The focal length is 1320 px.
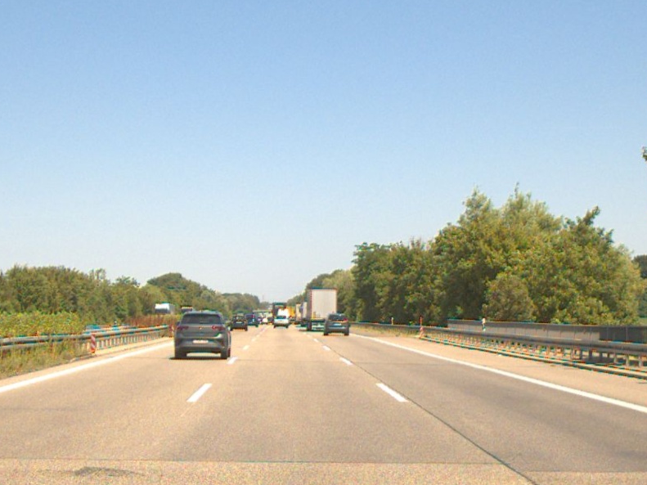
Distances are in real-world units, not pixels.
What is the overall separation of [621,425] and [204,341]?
79.0 ft

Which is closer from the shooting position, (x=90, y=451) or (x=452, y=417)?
(x=90, y=451)

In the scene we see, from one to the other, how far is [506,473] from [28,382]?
18455mm

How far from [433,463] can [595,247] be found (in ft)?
221

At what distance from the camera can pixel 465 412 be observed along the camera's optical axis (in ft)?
67.7

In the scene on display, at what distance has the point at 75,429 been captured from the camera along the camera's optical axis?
17.6 m

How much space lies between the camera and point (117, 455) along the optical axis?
14.3m

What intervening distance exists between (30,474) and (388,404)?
10957 mm

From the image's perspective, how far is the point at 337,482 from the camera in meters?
12.2

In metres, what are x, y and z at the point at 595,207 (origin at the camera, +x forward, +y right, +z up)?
(79.03, 16.22, 1.98)

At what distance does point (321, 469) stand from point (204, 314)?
29.3m

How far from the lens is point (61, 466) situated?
1317 cm

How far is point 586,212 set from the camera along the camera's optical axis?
79.1m

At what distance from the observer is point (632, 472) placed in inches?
525

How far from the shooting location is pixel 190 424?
60.6 ft

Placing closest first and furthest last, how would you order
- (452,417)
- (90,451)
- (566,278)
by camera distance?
1. (90,451)
2. (452,417)
3. (566,278)

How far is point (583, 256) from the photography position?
78.0m

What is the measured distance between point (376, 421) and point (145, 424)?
3.33 meters

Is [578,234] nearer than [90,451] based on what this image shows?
No

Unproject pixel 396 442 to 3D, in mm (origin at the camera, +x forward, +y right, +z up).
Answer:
(16015, 887, -2324)

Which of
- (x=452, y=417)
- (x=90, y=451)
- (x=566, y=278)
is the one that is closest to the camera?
(x=90, y=451)

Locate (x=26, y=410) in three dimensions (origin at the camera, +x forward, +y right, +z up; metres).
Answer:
(21.13, -4.78, -2.57)
